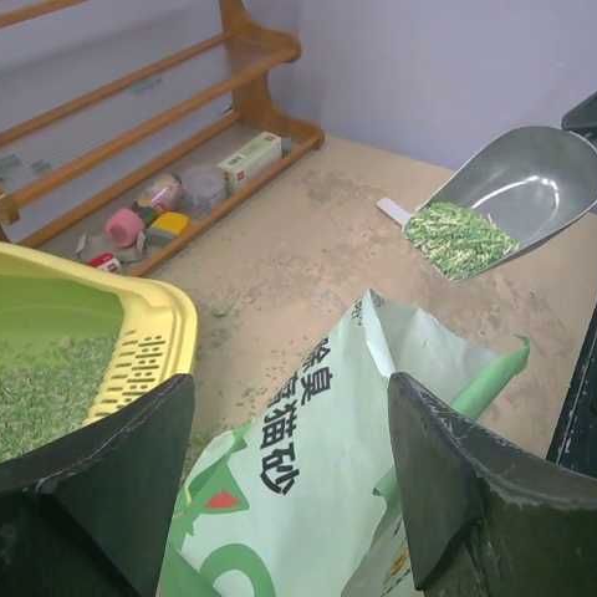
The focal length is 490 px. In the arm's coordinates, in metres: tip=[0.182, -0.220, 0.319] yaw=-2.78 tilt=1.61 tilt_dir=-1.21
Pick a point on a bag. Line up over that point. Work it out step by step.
Bag: pixel (287, 506)
Going straight down, the gripper lands at: (307, 539)
Offset right in the image ≈ -0.010 m
Offset up in the image ≈ 0.018 m
Image right, in the arm's axes = (cos(yaw), sin(yaw)) = (cos(-2.78), sin(-2.78)) = (-0.935, -0.354)
Image up, in the arm's axes = (-sin(yaw), cos(yaw)) = (0.354, -0.935)
Move = offset right · image right + offset up · image up = -0.010 · (-0.935, -0.354) + 0.018 · (0.354, -0.935) = (0.016, -0.013) m
New position = tip + move = (0.182, -0.220) + (0.016, -0.013) = (0.198, -0.233) m
Length of the move = √(0.016² + (-0.013)²) = 0.021 m
Lined up before moving (within 0.02 m)? 0.021 ≥ 0.02, so no
